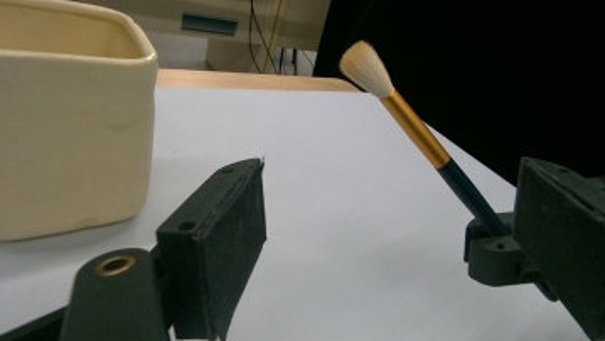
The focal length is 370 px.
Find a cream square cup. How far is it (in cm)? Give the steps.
Location: (88, 183)
Edges: (76, 2), (76, 228)
Size in pixels = 228 - 2 = 226 px
Physical size ~ 13.0 cm
Depth = focal length * physical size / size in pixels = 370 * 13.0 / 226 = 21.3 cm
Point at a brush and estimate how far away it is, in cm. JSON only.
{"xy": [363, 70], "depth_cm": 11.5}
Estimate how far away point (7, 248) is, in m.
0.193
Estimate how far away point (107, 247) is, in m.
0.212
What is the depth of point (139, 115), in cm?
19.1
